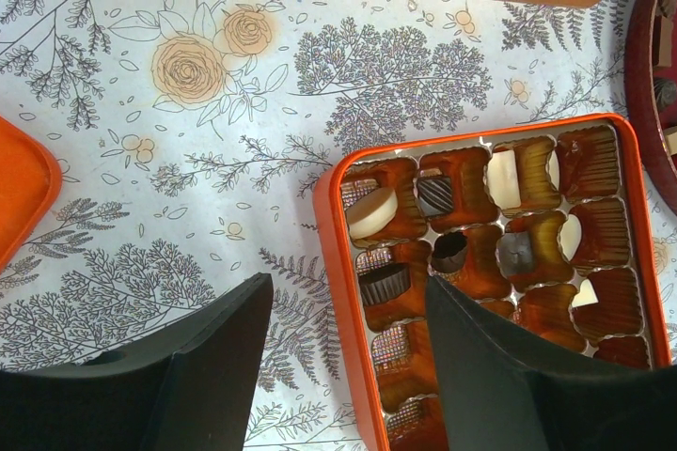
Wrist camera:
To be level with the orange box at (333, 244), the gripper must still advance 46 millimeters.
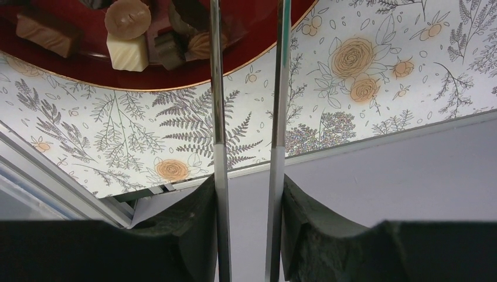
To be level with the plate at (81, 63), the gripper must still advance 96 millimeters.
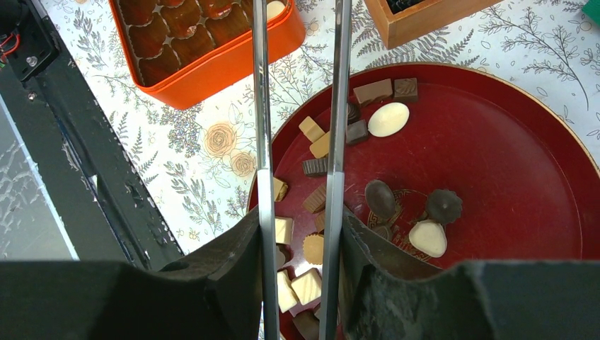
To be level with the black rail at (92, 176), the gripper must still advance 160 millimeters.
